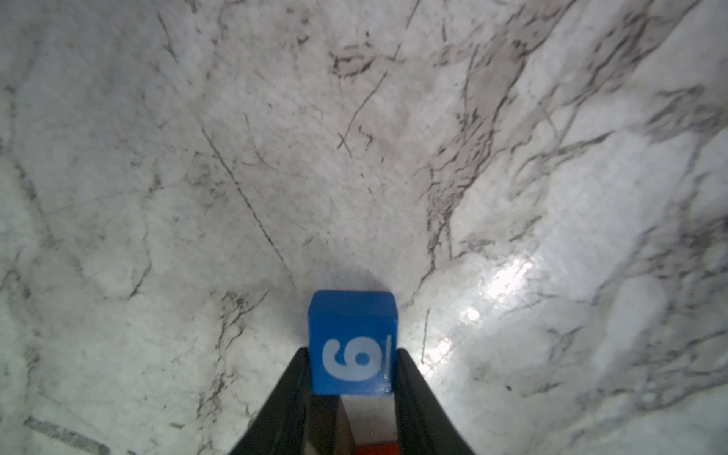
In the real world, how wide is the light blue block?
About 2.9cm, judging by the image.

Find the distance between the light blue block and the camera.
It's 8.3cm away.

